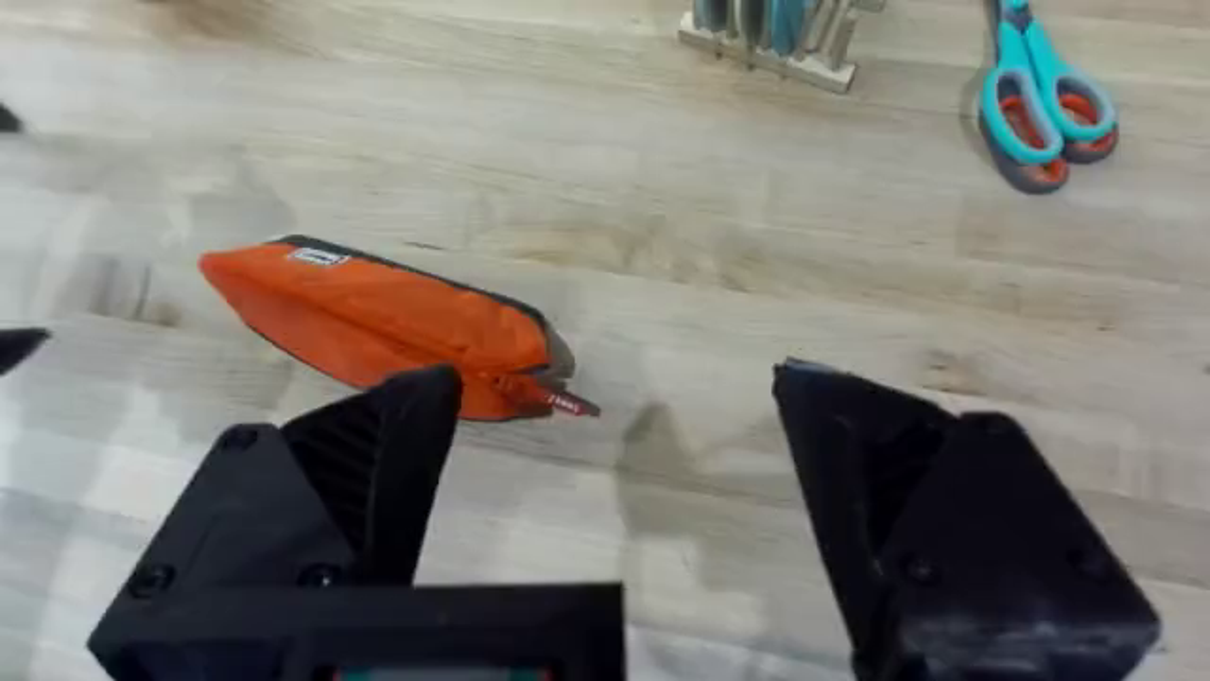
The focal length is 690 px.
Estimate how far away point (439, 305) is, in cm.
41.5
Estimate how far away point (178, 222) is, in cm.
53.2
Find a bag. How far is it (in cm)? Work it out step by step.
Pixel: (371, 320)
Endpoints: (203, 272), (561, 381)
Apparent size = √((561 - 203)² + (381 - 272)²) = 374 px
Physical size ≈ 23.2 cm
Distance from the camera = focal length · physical size / apparent size = 690 · 23.2 / 374 = 42.8 cm
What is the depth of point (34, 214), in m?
0.549
